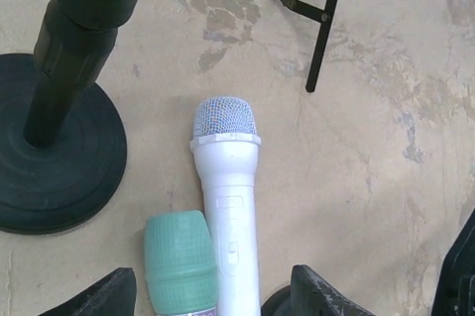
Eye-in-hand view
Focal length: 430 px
The forward distance from the fingertips along the approach axis to the white microphone at (225,143) is 5 inches.
To line up with the teal microphone at (181,271), the gripper must shift left.
Along the tool axis, the teal microphone at (181,271) sits beyond the tool tip by 2 inches.
